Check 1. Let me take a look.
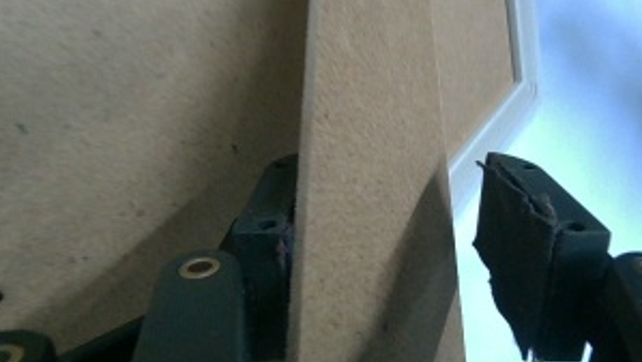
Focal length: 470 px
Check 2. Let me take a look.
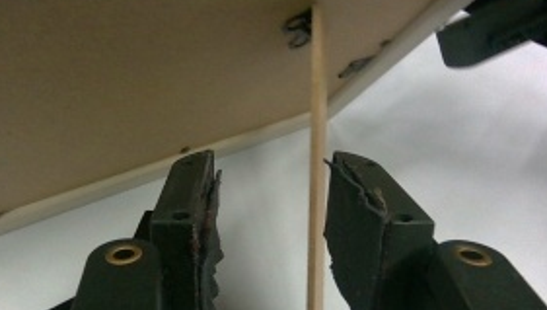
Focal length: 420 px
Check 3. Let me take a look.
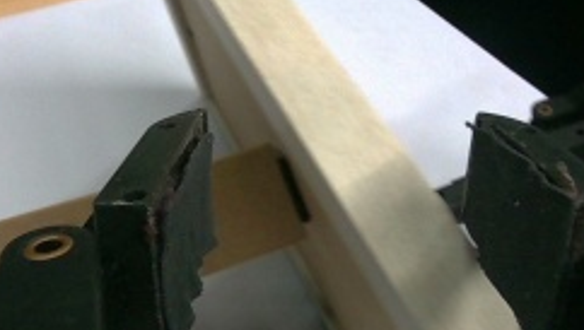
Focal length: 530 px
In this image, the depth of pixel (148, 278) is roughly 2.9 inches.
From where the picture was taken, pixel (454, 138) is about 17.0 inches away.
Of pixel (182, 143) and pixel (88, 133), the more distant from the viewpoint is pixel (88, 133).
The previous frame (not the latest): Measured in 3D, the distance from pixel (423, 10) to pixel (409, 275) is 6.3 inches.
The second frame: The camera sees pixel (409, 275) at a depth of 3.1 inches.
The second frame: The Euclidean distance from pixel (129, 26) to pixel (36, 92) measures 1.4 inches.
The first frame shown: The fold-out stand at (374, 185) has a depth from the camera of 3.2 inches.
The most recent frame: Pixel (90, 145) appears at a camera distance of 12.6 inches.
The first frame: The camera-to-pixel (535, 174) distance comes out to 3.5 inches.
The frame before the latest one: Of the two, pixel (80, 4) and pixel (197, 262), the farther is pixel (80, 4).
